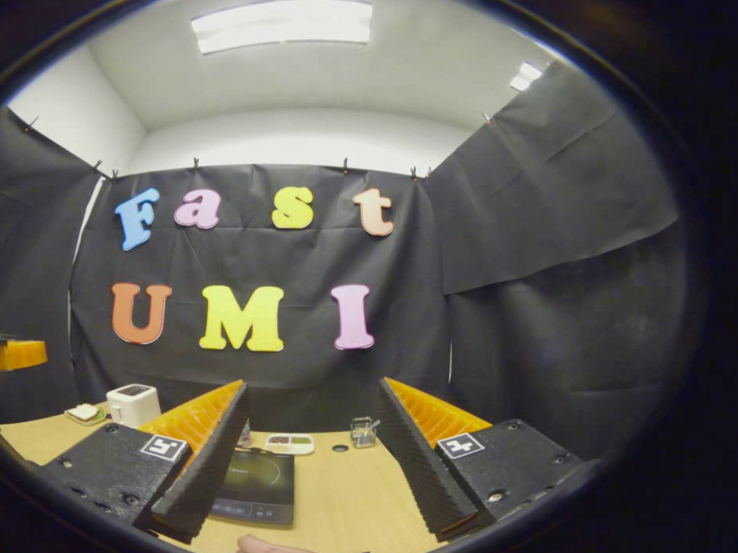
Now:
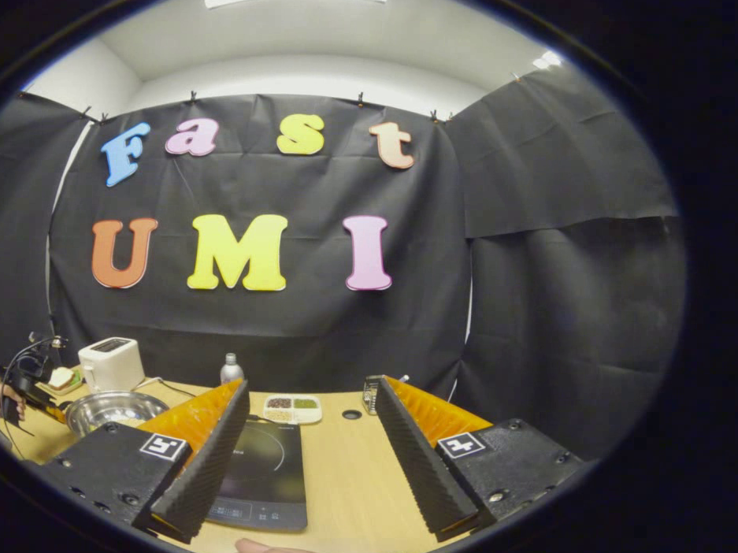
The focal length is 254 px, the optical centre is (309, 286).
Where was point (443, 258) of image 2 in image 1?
[421, 315]
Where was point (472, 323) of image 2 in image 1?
[453, 368]
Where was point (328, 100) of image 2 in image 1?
[315, 169]
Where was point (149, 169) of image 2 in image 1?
[161, 238]
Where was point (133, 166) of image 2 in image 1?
[146, 233]
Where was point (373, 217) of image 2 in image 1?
[357, 285]
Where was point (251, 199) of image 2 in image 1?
[252, 272]
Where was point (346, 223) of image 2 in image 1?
[333, 292]
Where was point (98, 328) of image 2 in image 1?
[120, 377]
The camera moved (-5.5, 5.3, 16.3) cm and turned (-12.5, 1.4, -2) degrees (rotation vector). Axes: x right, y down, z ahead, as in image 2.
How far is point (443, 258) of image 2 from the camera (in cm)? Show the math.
In image 1: (421, 315)
Lens distortion: too large to triangulate
Estimated depth ≈ 88.5 cm
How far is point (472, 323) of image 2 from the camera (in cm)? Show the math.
In image 1: (453, 368)
Lens distortion: too large to triangulate
Estimated depth ≈ 83.6 cm
